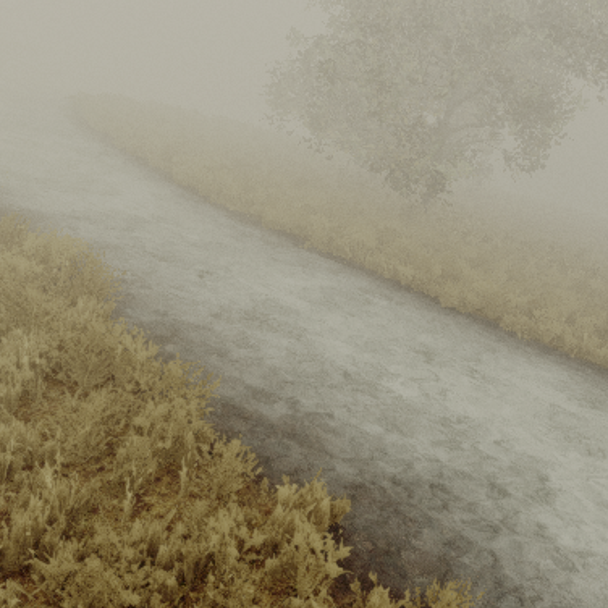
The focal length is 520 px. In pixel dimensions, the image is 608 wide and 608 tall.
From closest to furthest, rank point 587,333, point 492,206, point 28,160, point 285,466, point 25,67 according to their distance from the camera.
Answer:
point 285,466
point 587,333
point 28,160
point 492,206
point 25,67

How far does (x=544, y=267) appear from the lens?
55.5 ft

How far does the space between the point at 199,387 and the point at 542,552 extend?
3707mm

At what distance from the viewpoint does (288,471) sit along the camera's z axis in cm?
522

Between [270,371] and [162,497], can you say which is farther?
[270,371]

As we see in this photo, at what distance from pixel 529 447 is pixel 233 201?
10.9 m

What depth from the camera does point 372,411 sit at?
6630 millimetres

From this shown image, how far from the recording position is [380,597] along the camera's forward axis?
394 centimetres

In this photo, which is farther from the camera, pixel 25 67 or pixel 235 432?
pixel 25 67

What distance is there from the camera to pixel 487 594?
4.30 meters

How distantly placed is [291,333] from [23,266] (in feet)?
11.8

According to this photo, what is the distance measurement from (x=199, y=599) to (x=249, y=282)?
21.6 ft

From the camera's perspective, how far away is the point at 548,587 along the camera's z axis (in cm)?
451

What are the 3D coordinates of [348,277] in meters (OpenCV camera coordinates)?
(1.05, -0.61, 11.53)

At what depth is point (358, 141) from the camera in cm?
1948

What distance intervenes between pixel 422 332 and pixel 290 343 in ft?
9.71

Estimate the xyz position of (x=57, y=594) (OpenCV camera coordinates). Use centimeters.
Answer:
(-148, 178, 356)

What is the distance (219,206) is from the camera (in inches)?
573

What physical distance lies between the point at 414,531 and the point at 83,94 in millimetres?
27415

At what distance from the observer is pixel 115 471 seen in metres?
4.26

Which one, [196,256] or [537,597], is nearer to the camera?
[537,597]

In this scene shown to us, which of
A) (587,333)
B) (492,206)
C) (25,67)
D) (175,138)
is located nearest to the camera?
(587,333)
